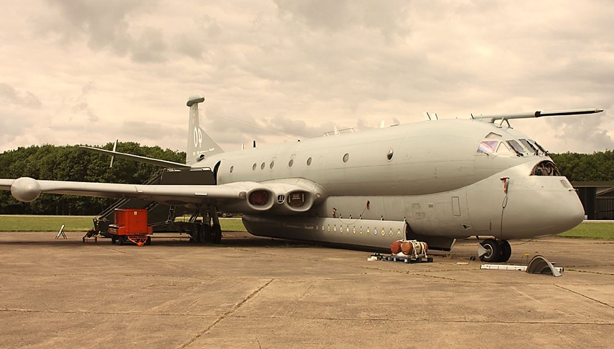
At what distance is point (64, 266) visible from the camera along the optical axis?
40.8 feet

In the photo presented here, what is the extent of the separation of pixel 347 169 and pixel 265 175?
17.6 feet

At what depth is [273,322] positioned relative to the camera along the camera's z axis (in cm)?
657

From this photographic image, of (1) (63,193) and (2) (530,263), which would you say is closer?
(2) (530,263)

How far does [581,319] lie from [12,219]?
51.5 m

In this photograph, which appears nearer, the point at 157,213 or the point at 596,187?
the point at 157,213

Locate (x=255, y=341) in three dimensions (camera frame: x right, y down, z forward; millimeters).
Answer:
(-497, 1617, 5684)

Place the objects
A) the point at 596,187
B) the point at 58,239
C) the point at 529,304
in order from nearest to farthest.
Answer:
the point at 529,304
the point at 58,239
the point at 596,187

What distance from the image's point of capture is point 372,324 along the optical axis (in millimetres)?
6508

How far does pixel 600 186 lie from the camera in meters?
67.7

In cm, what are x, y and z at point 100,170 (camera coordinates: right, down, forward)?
(-2586, -52, 7325)

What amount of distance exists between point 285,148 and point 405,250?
369 inches

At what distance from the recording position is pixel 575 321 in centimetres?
665

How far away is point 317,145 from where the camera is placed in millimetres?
20406

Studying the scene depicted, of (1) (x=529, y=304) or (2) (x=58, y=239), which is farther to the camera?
(2) (x=58, y=239)

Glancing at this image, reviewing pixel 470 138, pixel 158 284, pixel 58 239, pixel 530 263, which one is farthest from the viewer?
pixel 58 239

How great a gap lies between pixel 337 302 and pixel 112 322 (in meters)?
2.96

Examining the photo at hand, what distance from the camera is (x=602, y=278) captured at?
36.3ft

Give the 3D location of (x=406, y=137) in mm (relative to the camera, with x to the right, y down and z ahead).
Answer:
(2761, -1017, 16297)

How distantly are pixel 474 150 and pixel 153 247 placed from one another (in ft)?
34.4

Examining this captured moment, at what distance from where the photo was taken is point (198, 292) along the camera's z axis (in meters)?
8.77

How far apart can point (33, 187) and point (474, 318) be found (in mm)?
14379

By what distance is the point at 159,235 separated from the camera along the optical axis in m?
29.9
